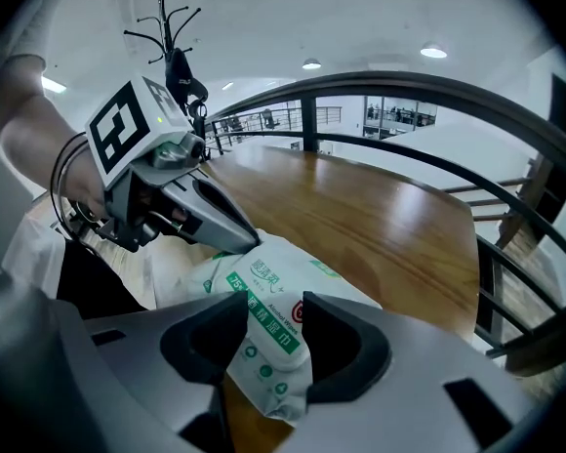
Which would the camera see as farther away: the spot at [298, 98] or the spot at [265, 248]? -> spot at [298, 98]
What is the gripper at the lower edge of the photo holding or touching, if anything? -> A white and green wipes packet
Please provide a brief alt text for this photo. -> Robotic grippers at a table beside a railing
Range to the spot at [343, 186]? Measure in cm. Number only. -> 32.3
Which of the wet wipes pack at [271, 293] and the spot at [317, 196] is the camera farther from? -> spot at [317, 196]
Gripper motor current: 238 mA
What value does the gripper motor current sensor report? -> 238 mA
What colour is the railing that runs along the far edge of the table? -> The railing is black.
